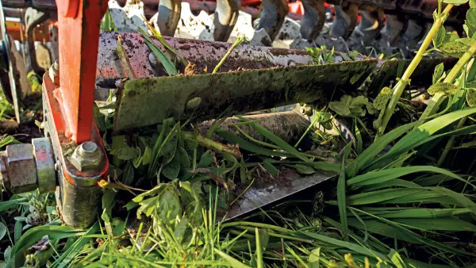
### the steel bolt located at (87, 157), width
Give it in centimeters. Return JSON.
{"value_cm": 2.7}

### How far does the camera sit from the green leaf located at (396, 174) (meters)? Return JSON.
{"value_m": 0.555}

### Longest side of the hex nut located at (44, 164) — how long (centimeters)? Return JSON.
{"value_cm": 4.9}

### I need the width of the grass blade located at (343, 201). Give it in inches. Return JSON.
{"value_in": 0.3}

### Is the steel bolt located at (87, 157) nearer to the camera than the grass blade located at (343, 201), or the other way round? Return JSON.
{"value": "steel bolt"}

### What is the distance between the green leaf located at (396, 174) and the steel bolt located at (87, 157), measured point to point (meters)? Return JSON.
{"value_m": 0.299}

